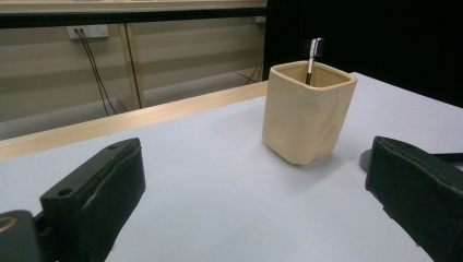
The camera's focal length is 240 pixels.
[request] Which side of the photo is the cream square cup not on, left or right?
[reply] left
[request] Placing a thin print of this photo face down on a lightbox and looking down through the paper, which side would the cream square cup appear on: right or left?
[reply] left
